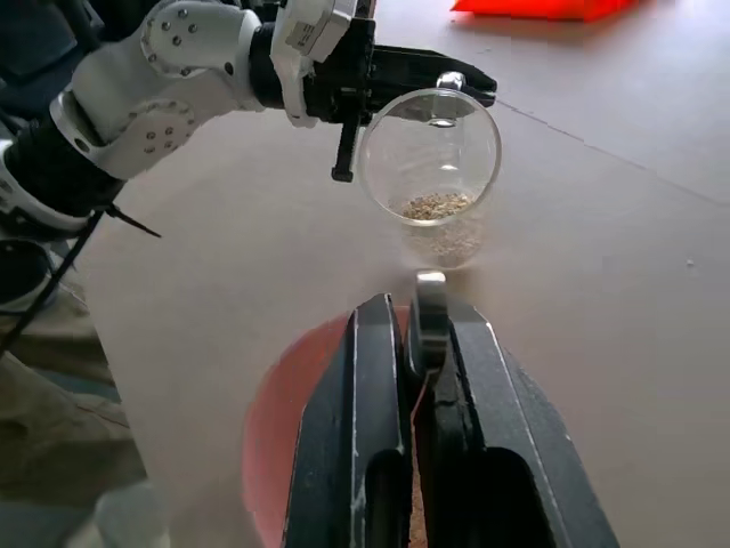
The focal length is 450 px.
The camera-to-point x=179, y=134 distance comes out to 27.7cm.
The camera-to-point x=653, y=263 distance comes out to 27.7cm.
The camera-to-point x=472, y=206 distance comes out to 26.3cm.
